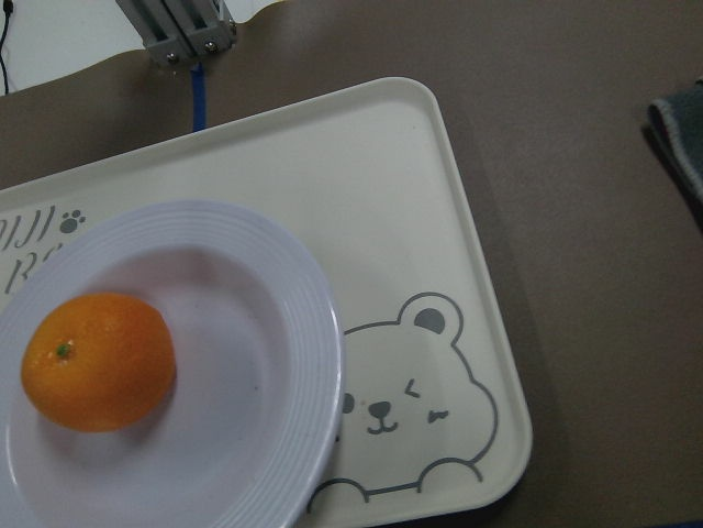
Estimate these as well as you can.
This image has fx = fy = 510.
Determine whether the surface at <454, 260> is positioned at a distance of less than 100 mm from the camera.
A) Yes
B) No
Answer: B
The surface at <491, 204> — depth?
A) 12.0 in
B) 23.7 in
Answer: A
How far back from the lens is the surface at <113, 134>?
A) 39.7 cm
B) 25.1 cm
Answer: A
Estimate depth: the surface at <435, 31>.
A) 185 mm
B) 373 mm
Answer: B
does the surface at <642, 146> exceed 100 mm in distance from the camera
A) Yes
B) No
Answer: A
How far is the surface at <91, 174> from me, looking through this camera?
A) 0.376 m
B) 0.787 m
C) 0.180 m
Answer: A
